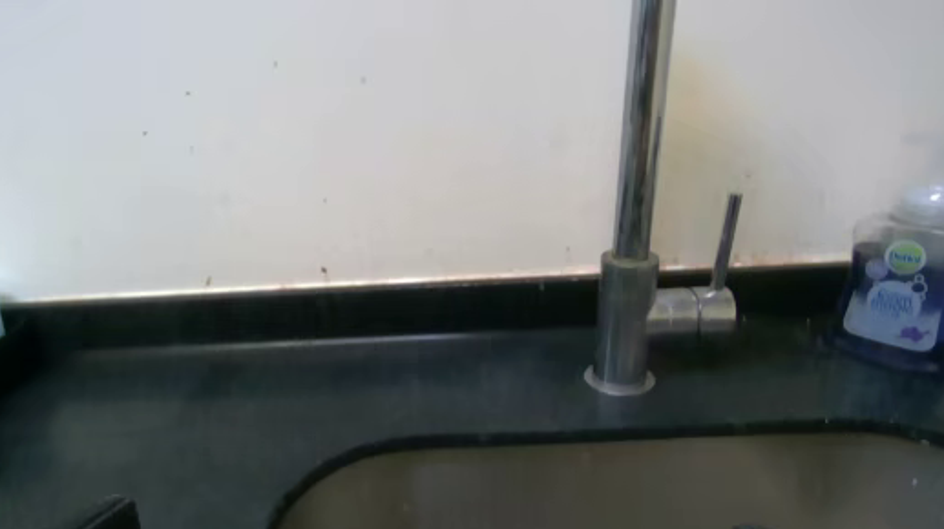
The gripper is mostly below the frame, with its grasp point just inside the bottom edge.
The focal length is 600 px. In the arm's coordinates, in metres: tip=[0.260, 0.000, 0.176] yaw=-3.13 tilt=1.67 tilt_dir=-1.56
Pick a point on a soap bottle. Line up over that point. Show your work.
Soap bottle: pixel (919, 274)
Where the gripper would land: below the image
Error right in the image ≈ 0.264 m
Error up in the image ≈ 0.276 m
Image right, in the arm's axes = (cos(yaw), sin(yaw)) = (cos(-3.13), sin(-3.13)) = (-1.000, -0.012)
Image up, in the arm's axes = (-sin(yaw), cos(yaw)) = (0.012, -1.000)
Move = error right × image right + error up × image up = 0.264 × (-1.000, -0.012) + 0.276 × (0.012, -1.000) = (-0.261, -0.279) m
Target = tip + move = (0.260, 0.000) + (-0.261, -0.279) = (-0.001, -0.279) m
Distance to move = √((-0.261)² + (-0.279)²) = 0.382 m
Lined up before moving (within 0.02 m)? 0.382 ≥ 0.02, so no
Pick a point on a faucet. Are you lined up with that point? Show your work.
Faucet: pixel (636, 183)
Where the gripper would land: below the image
Error right in the image ≈ 0.098 m
Error up in the image ≈ 0.292 m
Image right, in the arm's axes = (cos(yaw), sin(yaw)) = (cos(-3.13), sin(-3.13)) = (-1.000, -0.012)
Image up, in the arm's axes = (-sin(yaw), cos(yaw)) = (0.012, -1.000)
Move = error right × image right + error up × image up = 0.098 × (-1.000, -0.012) + 0.292 × (0.012, -1.000) = (-0.094, -0.293) m
Target = tip + move = (0.260, 0.000) + (-0.094, -0.293) = (0.166, -0.293) m
Distance to move = √((-0.094)² + (-0.293)²) = 0.308 m
Lined up (within 0.02 m)? 0.308 ≥ 0.02, so no
